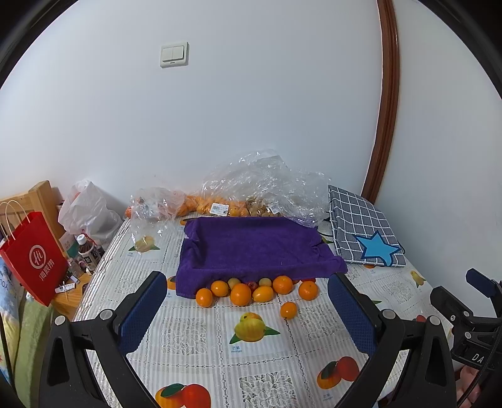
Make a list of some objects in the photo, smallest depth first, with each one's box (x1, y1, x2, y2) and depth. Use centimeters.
1. orange fruit: [280, 302, 297, 319]; 31.1 cm
2. orange fruit: [196, 288, 213, 308]; 32.1 cm
3. orange fruit: [230, 283, 251, 306]; 32.6 cm
4. orange fruit: [253, 286, 274, 303]; 34.0 cm
5. orange fruit: [211, 280, 229, 297]; 34.4 cm
6. orange fruit: [298, 281, 318, 300]; 34.9 cm
7. orange fruit: [272, 276, 293, 295]; 36.2 cm
8. orange fruit: [167, 276, 176, 290]; 36.7 cm
9. purple towel: [176, 217, 347, 298]; 48.1 cm
10. clear plastic bag: [130, 187, 185, 252]; 50.9 cm
11. orange fruit: [176, 203, 189, 216]; 59.6 cm
12. clear plastic bag: [197, 150, 330, 227]; 64.4 cm

